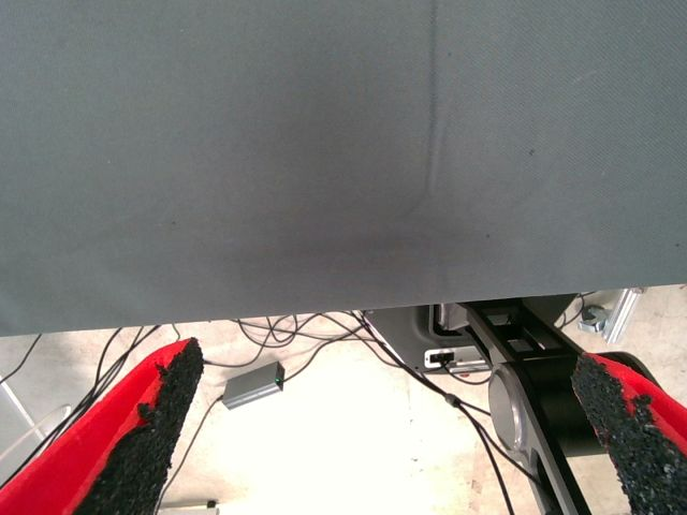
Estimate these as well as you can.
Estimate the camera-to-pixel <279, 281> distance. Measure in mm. The camera is 222 millimeters from pixel <279, 281>.
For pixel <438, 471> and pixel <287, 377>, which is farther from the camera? Pixel <438, 471> is more distant.
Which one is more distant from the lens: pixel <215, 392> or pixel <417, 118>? Looks like pixel <215, 392>.
